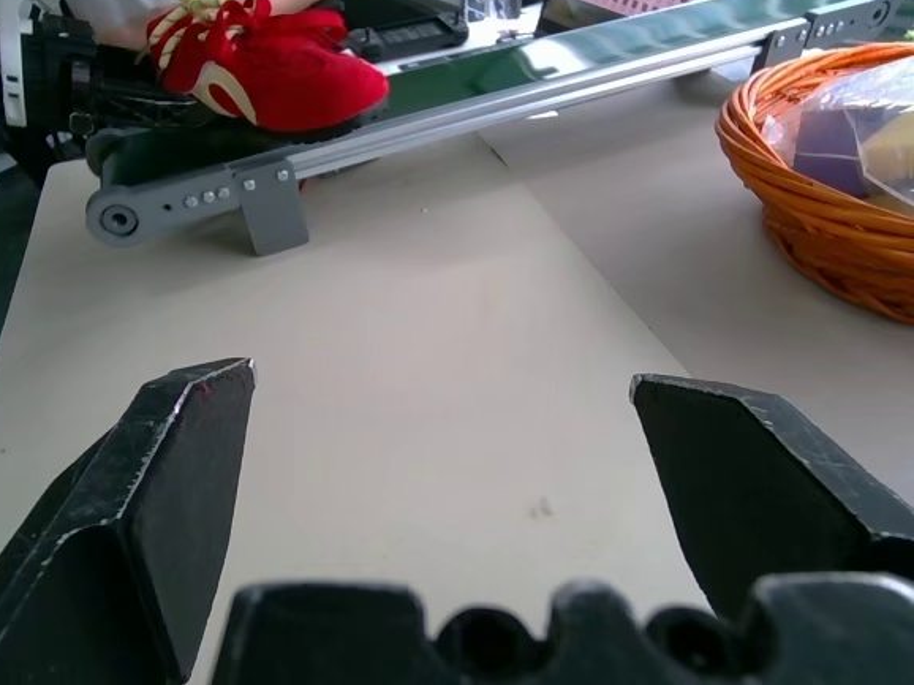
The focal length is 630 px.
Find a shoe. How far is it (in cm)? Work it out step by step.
Pixel: (275, 71)
Edge pixels: (148, 31), (387, 93)
Size in pixels = sqrt((387 - 148)^2 + (93 - 31)^2) = 247 px
True size: about 14.7 cm
Distance = focal length * true size / size in pixels = 630 * 14.7 / 247 = 37.5 cm
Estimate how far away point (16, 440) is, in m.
0.339
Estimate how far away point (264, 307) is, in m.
0.406
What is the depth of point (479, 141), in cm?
54.3
